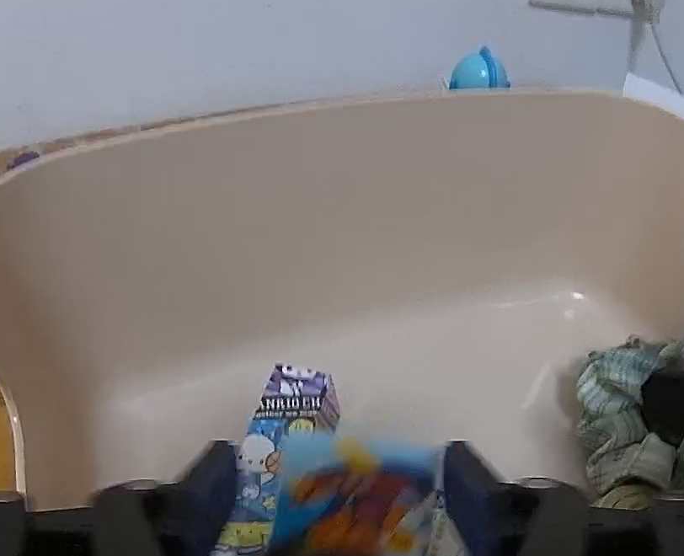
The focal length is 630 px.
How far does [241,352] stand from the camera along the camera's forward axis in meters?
0.269

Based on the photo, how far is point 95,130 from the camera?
1.546ft

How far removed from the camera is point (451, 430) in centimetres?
25.8

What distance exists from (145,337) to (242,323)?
0.041 meters

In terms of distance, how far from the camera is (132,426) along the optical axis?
0.248m

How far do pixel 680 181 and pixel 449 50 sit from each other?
0.332 meters

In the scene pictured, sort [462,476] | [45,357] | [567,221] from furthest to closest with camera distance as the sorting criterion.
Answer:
[567,221]
[45,357]
[462,476]

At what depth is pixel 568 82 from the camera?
61.0 cm

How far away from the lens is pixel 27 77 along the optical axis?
0.424 m

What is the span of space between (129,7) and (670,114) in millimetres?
376

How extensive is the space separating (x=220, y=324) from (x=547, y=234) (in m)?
0.165

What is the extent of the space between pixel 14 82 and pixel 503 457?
1.405ft

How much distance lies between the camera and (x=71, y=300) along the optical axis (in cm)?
21.6

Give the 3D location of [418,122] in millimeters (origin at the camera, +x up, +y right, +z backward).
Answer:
(61, 30, -241)

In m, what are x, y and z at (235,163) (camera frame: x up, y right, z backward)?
(0.041, -0.038, -0.219)

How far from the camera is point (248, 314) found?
26.0cm

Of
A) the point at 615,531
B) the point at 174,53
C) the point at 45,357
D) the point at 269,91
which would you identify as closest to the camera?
the point at 615,531

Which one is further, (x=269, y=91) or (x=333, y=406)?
(x=269, y=91)

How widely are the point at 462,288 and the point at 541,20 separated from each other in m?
0.382

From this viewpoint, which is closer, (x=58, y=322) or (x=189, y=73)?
(x=58, y=322)

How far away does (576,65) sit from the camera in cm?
60.0

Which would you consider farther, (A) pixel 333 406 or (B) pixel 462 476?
(A) pixel 333 406

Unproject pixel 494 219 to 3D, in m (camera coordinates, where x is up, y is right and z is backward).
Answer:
(0.027, 0.070, -0.285)
